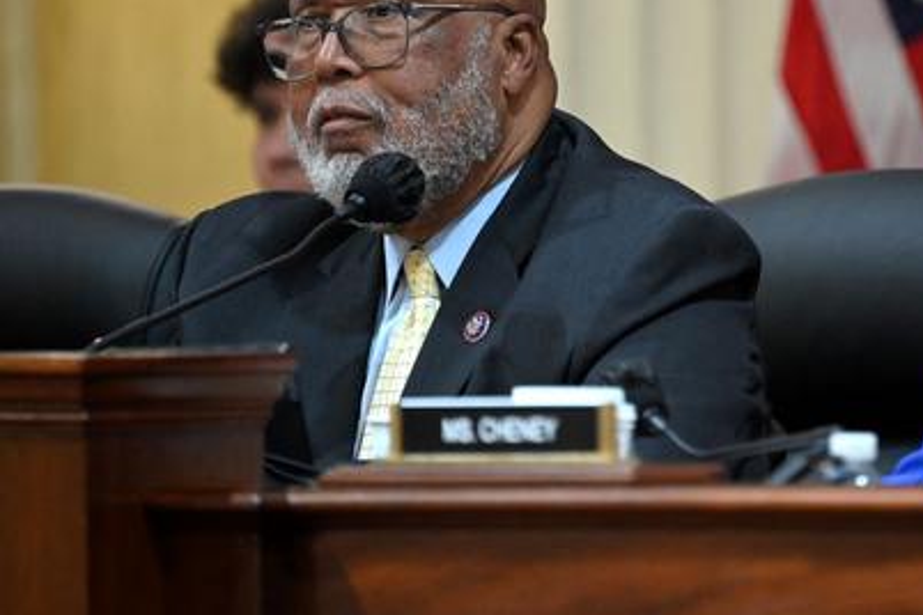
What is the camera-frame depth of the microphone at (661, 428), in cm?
509.8
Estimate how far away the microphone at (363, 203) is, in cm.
623.0
